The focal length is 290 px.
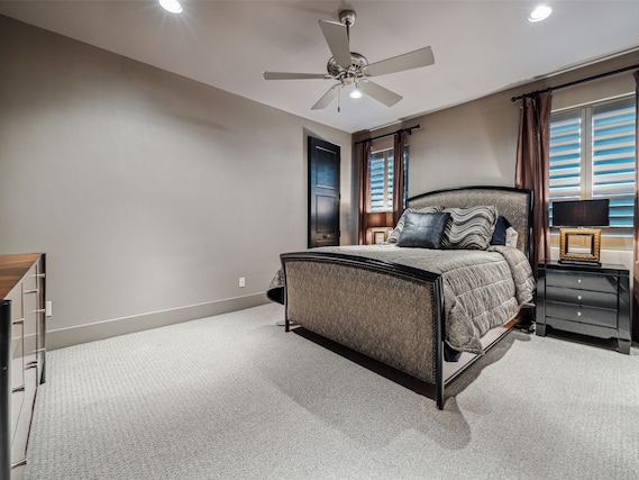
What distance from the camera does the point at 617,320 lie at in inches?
92.3

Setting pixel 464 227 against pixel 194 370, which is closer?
pixel 194 370

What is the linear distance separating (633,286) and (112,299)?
16.3 ft

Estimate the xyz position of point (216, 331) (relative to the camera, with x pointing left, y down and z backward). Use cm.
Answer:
(108, 96, -309)

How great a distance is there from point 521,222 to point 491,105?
1.56 meters

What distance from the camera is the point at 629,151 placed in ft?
8.64

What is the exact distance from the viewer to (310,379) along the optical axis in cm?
206

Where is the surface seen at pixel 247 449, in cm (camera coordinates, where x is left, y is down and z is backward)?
(35, 102, -143)

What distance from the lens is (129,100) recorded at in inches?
119

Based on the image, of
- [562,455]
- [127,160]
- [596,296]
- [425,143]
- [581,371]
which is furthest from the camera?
[425,143]

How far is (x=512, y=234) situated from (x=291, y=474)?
3203 mm

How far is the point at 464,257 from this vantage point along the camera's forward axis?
2.26 meters

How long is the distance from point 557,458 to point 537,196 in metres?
2.72

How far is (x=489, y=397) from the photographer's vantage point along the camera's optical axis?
1.77 m

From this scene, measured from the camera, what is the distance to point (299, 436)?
4.91 feet

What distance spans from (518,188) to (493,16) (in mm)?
1822

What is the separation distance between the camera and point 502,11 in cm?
217

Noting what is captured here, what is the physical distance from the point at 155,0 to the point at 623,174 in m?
4.34

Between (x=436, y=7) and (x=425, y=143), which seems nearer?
(x=436, y=7)

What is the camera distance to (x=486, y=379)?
199cm

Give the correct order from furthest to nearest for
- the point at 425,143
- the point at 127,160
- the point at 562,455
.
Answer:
1. the point at 425,143
2. the point at 127,160
3. the point at 562,455

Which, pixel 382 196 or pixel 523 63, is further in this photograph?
pixel 382 196

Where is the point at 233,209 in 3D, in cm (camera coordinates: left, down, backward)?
(110, -39, -379)
